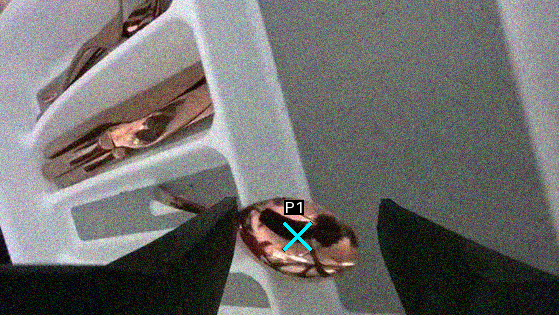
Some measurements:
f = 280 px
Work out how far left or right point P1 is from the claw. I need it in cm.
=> left by 0.3
